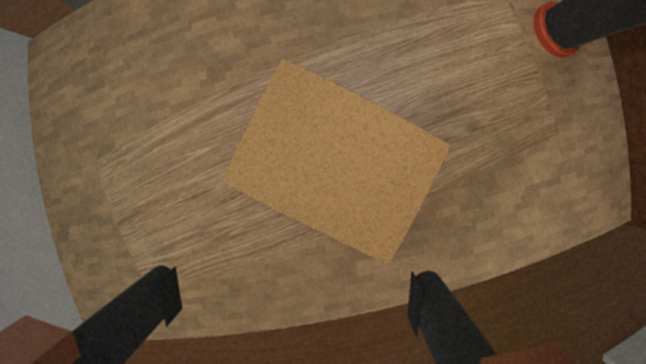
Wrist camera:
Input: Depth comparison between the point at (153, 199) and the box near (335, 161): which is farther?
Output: The point at (153, 199)
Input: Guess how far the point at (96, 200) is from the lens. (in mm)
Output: About 429 mm
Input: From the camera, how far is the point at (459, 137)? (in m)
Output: About 0.41 m
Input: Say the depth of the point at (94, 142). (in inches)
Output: About 17 in
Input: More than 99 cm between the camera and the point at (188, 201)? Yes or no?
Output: No
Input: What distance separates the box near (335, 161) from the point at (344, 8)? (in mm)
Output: About 221 mm
